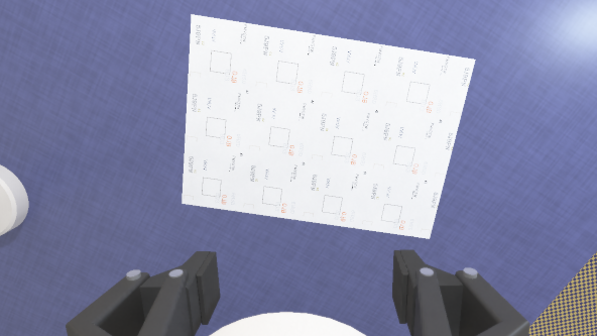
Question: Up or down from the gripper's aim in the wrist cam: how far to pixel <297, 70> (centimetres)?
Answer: Roughly 7.8 cm up.

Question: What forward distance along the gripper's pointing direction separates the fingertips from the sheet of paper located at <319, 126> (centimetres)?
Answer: Approximately 26.3 cm.

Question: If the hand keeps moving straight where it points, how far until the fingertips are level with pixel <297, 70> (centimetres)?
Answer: Estimated 26.2 cm.

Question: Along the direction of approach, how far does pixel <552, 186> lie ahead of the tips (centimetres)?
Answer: 26.6 cm.

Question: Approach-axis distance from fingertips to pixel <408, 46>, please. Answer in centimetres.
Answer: 26.2 cm from the fingertips.

